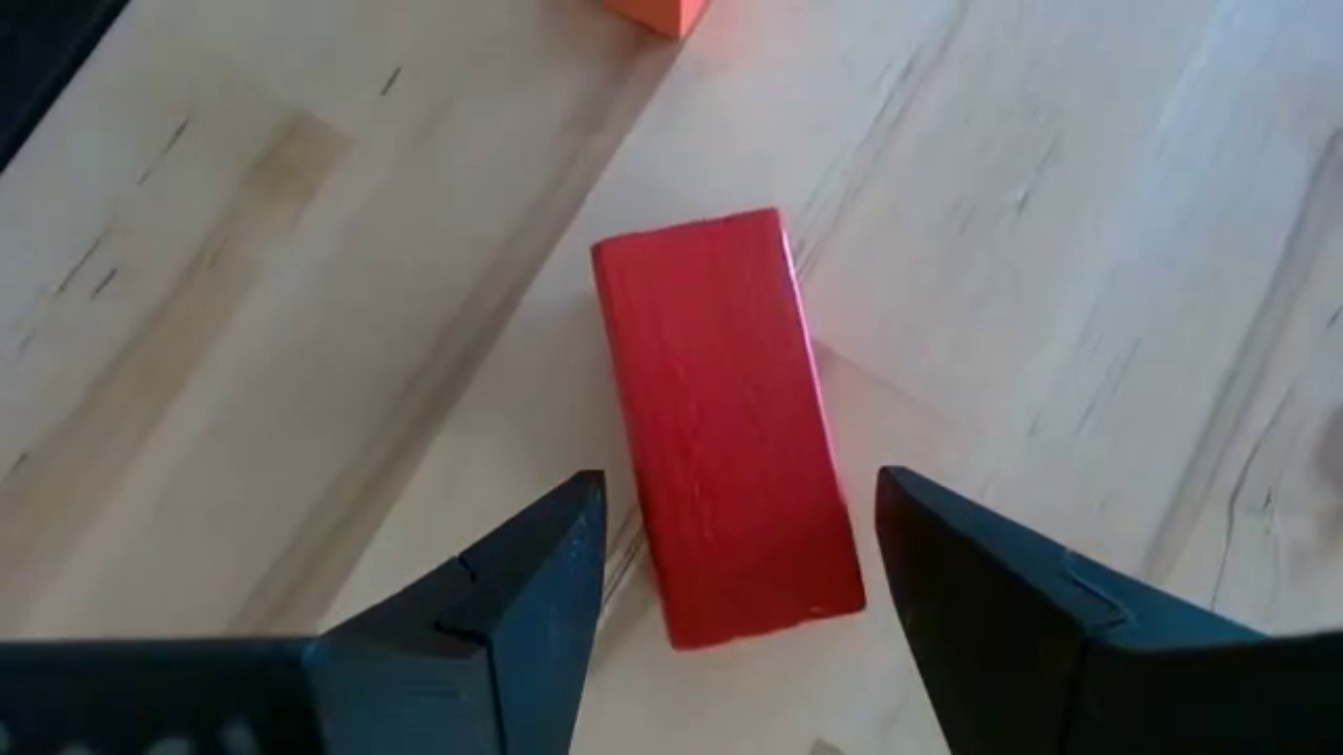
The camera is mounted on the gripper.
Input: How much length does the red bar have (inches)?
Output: approximately 2.3 in
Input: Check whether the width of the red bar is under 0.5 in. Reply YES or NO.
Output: NO
